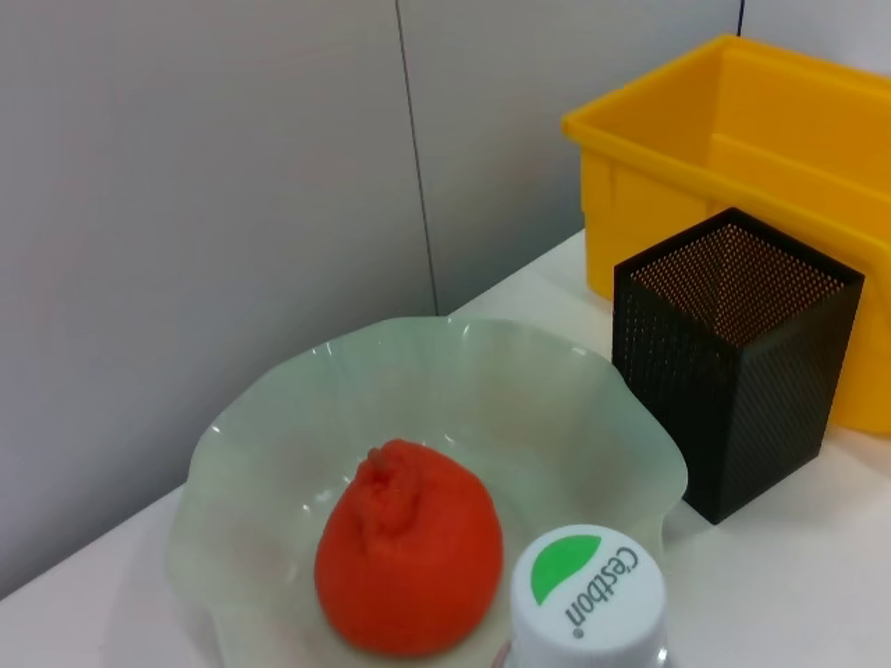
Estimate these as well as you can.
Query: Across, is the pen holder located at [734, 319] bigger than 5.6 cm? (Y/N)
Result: Y
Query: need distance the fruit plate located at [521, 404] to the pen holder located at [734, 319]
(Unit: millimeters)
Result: They're about 114 mm apart.
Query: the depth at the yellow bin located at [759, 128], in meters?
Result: The camera is 0.517 m from the yellow bin located at [759, 128].
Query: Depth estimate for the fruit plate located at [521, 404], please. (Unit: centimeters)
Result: Looks like 42.2 cm.
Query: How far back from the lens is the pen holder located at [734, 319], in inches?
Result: Around 16.7 in.
